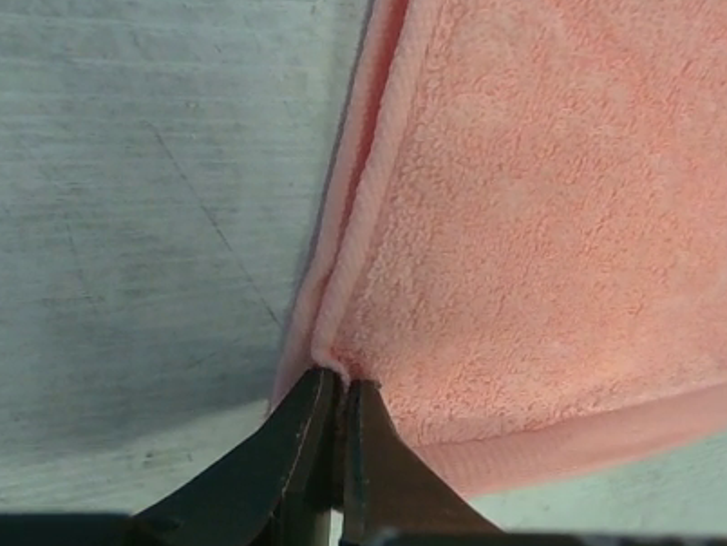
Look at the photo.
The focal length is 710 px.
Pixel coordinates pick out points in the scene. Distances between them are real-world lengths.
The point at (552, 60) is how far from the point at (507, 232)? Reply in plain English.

The 3D distance between the point at (507, 232) and the point at (552, 60) comes to 3.5 cm.

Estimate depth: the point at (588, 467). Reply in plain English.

The point at (588, 467) has a depth from the camera of 20.8 cm.

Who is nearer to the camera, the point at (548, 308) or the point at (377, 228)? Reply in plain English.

Comparing the point at (548, 308) and the point at (377, 228), the smaller distance from the camera belongs to the point at (377, 228).

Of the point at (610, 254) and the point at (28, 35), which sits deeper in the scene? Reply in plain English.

Of the point at (610, 254) and the point at (28, 35), the more remote from the camera is the point at (610, 254).

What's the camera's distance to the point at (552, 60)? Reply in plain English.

The point at (552, 60) lies at roughly 13.0 cm from the camera.

